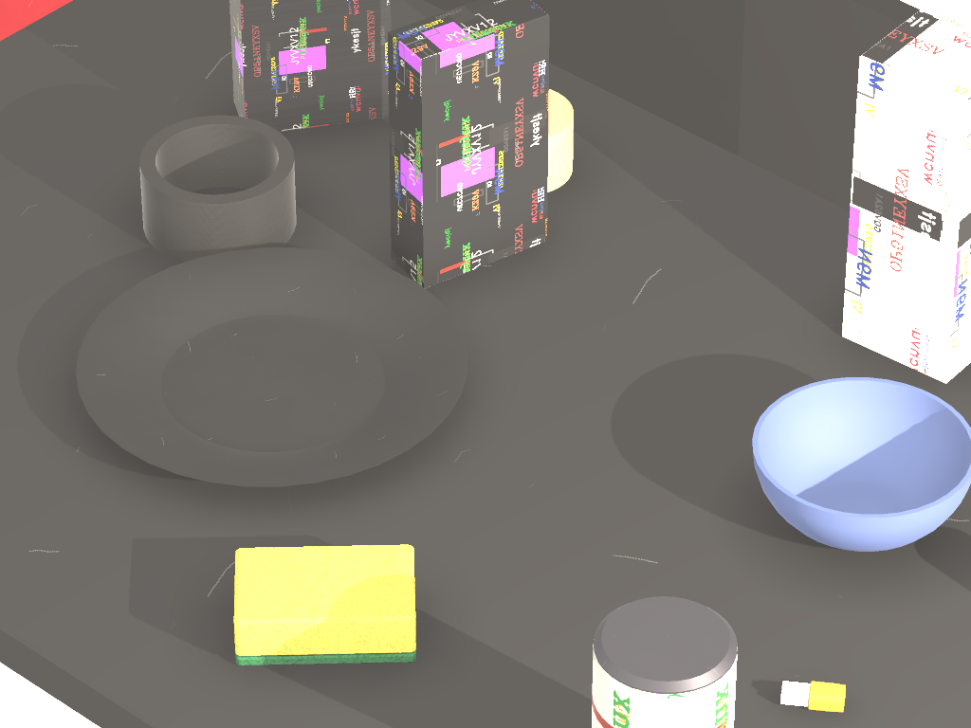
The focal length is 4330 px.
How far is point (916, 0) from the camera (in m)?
3.58
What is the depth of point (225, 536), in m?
2.46
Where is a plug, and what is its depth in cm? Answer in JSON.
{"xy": [815, 695], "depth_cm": 233.3}
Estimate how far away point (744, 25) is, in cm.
276.2
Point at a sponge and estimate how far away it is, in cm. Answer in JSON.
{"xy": [324, 605], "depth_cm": 235.9}
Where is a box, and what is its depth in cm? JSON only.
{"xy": [913, 198], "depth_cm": 250.7}
